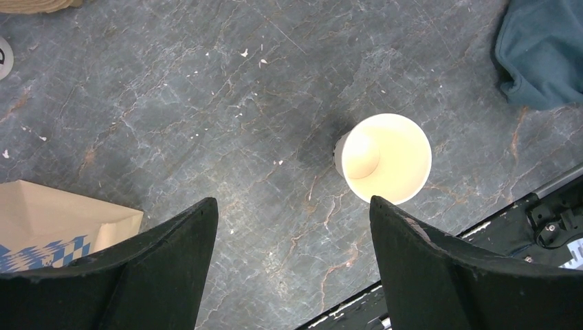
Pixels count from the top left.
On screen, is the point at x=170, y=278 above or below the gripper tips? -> Below.
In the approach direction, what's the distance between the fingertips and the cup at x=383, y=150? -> 17.2 cm.
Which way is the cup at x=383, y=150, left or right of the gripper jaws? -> Right.
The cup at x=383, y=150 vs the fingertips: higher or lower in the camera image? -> Higher.
